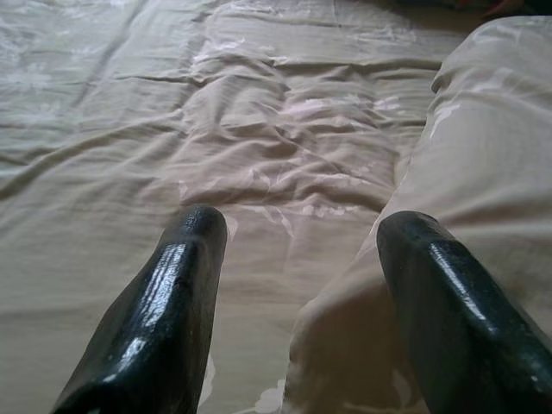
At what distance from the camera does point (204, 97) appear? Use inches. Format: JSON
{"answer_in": 20.4}
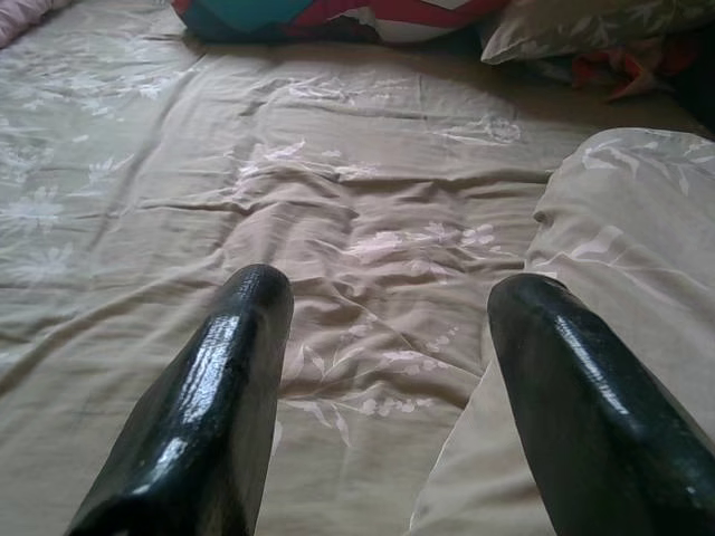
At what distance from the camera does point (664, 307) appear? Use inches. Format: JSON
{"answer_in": 14.0}
